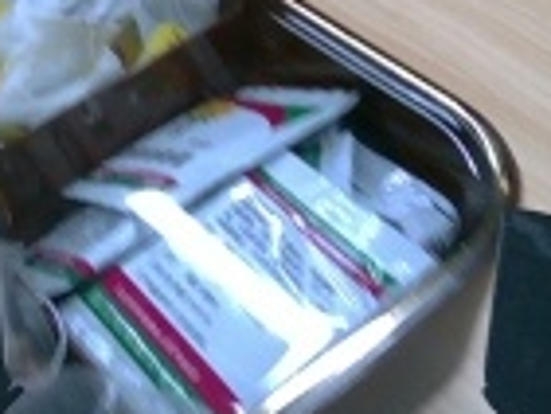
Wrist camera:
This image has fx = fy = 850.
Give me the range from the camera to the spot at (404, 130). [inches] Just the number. 10.4
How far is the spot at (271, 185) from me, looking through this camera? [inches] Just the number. 9.5
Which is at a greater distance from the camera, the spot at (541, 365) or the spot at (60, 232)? spot at (60, 232)
